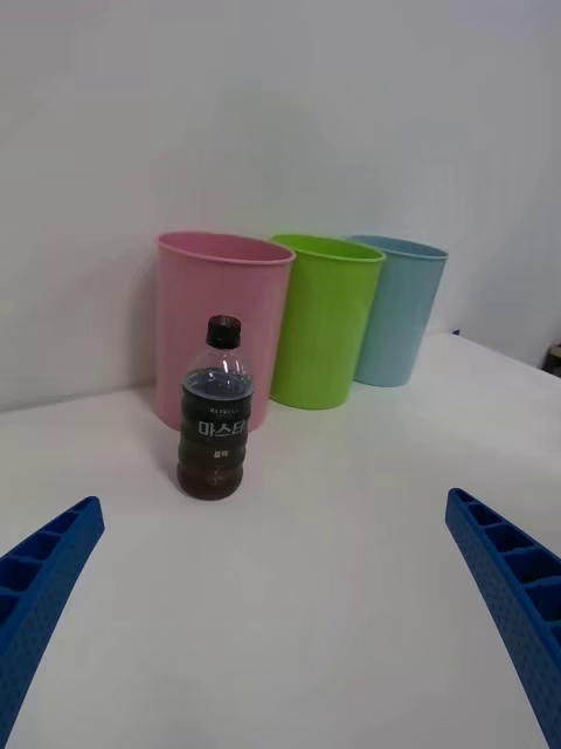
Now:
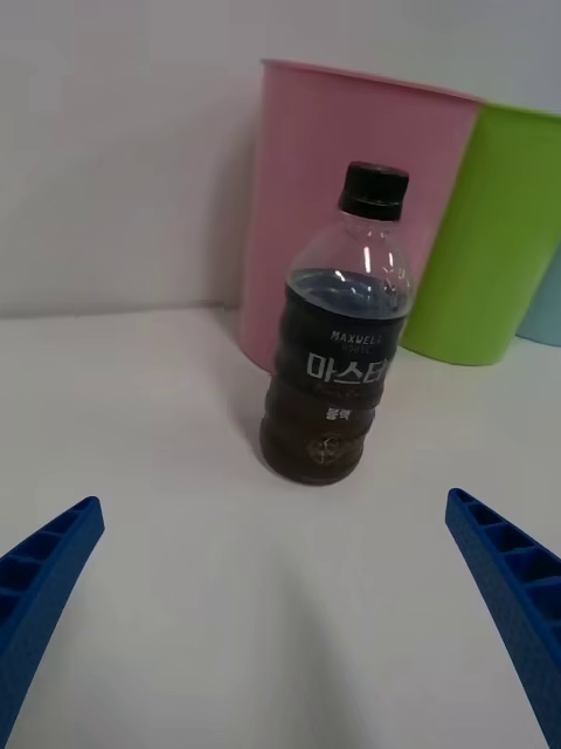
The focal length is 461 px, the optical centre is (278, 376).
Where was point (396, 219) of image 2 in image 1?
[238, 346]
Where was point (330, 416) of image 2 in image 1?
[216, 455]
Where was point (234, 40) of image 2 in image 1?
[135, 217]
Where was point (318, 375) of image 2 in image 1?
[205, 433]
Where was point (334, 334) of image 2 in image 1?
[211, 410]
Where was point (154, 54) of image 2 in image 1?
[82, 232]
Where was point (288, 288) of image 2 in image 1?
[183, 386]
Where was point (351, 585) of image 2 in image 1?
[236, 549]
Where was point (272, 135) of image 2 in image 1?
[166, 286]
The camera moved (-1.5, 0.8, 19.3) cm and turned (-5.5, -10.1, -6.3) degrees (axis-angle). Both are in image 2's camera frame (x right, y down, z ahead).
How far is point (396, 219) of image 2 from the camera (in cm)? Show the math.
Same point in image 1: (238, 346)
Lens distortion: small
Without the rotation = (238, 346) rotated by (5.5, 10.1, 6.3) degrees = (325, 301)
Disparity in y = 301 − 219 = 82 px
Pixels from centre = 301 − 376 = -75 px
Depth = (focal length × move down − pixels from centre × move ahead) ÷ disparity = (461 × 0.8 − (-75) × 19.3) ÷ 82 = (368.8 − (-1447.5)) ÷ 82 = 1816.3 ÷ 82 = 22.1 cm
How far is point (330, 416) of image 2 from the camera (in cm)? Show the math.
Same point in image 1: (216, 455)
Lens distortion: small
Without the rotation = (216, 455) rotated by (5.5, 10.1, 6.3) degrees = (292, 407)
Disparity in x = 292 − 330 = -38 px
Pixels from centre = 292 − 278 = 14 px
Depth = (focal length × move right − pixels from centre × move ahead) ÷ disparity = (461 × (-1.5) − 14 × 19.3) ÷ (-38) = (-691.5 − 270.2) ÷ (-38) = -961.7 ÷ (-38) = 25.3 cm
